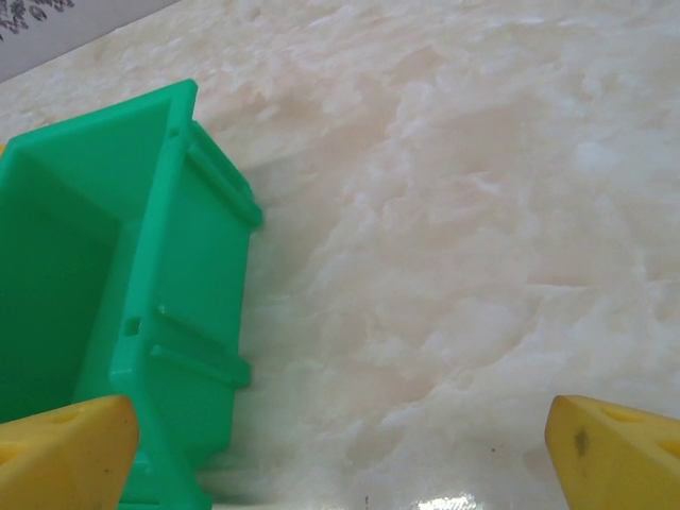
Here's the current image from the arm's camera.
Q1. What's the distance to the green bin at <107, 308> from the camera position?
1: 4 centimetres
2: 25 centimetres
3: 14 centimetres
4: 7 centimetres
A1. 2: 25 centimetres

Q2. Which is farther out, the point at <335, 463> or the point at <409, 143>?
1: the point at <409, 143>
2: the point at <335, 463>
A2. 1: the point at <409, 143>

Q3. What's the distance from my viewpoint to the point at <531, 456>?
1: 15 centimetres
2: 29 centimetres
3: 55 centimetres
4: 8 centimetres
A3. 1: 15 centimetres

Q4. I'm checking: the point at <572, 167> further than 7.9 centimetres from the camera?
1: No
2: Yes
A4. 2: Yes

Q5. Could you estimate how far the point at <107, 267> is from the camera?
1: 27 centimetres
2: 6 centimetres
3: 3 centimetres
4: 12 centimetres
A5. 1: 27 centimetres

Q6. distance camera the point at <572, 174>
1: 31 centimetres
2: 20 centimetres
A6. 2: 20 centimetres

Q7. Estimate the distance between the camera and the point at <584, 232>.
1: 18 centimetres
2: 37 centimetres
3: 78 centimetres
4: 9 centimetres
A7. 1: 18 centimetres

